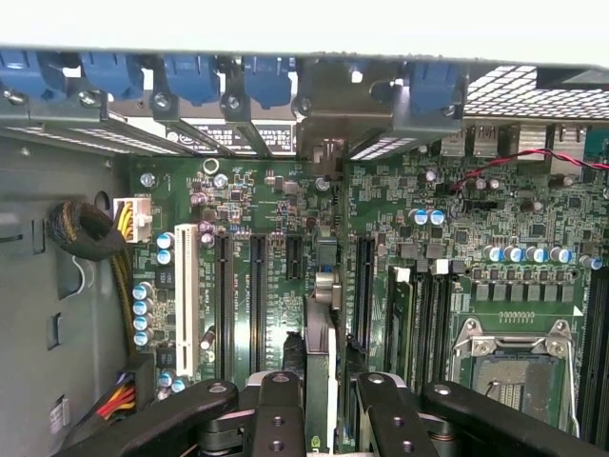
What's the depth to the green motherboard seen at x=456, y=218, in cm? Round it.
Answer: Measured from the camera, the green motherboard seen at x=456, y=218 is 22 cm away.
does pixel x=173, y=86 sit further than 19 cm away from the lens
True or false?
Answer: false
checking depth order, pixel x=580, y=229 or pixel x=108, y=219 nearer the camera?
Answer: In the depth comparison of pixel x=580, y=229 and pixel x=108, y=219, the closer one is pixel x=108, y=219.
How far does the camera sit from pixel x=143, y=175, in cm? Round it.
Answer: Pixel x=143, y=175 appears at a camera distance of 21 cm.
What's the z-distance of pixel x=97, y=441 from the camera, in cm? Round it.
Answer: Pixel x=97, y=441 sits 8 cm from the camera.
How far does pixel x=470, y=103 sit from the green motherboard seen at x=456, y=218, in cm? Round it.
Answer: Going straight from the green motherboard seen at x=456, y=218 to pixel x=470, y=103 covers 8 cm.
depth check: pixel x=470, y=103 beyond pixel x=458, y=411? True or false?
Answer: true
